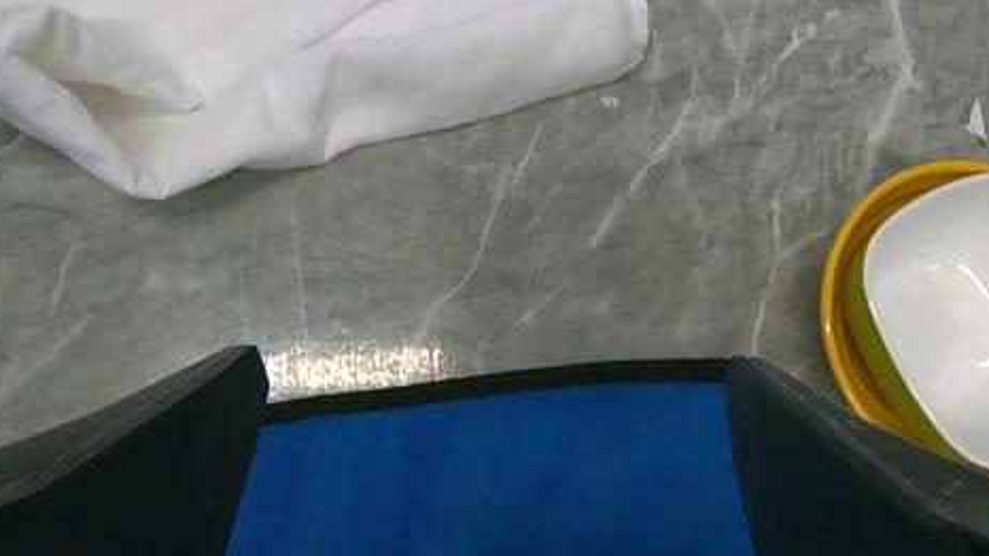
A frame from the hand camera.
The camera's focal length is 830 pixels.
**Question:** Which half, bottom or top, does the yellow-orange bowl at (856, 383) occupy after the frame is given a three-quarter turn anticlockwise? Answer in JSON.
**Answer:** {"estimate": "bottom"}

**Question:** To centre the yellow-orange bowl at (856, 383) in the next shot, should the wrist yaw right or left? Answer in JSON.
**Answer:** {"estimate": "right"}

